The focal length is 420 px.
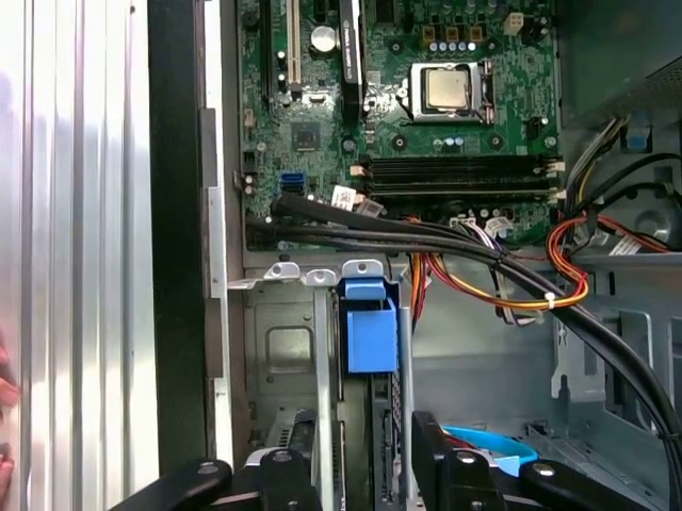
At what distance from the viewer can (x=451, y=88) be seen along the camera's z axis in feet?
1.039

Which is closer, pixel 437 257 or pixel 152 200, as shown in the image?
pixel 152 200

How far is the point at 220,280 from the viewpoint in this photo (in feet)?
0.548

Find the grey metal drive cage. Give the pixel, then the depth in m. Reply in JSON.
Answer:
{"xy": [278, 351], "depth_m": 0.330}

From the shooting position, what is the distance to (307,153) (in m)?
0.319

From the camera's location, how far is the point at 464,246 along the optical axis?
0.258m

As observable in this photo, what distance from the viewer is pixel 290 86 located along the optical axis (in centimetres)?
31.0

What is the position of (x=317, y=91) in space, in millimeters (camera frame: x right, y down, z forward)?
(-19, -129, 320)

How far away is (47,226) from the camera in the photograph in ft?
1.084

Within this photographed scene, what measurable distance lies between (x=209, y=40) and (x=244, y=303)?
0.204 m

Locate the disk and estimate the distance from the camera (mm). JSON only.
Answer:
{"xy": [372, 339], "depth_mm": 178}

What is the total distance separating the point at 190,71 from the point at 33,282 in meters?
0.265

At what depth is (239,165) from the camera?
1.031 feet

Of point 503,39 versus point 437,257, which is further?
point 503,39

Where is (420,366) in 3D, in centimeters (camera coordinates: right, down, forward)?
(6.3, 8.4, 33.4)

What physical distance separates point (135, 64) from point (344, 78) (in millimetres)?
192

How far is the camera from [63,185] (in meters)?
0.332

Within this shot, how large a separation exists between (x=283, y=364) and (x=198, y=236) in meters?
0.191

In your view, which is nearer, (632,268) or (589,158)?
(632,268)
